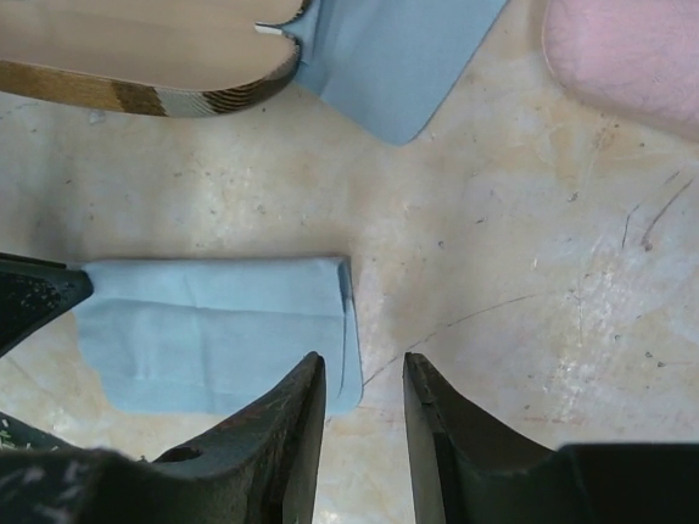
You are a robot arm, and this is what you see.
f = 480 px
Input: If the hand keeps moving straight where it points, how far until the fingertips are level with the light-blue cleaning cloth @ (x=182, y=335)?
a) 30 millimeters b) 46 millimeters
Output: b) 46 millimeters
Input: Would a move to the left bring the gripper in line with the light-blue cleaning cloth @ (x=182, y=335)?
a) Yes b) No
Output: a) Yes
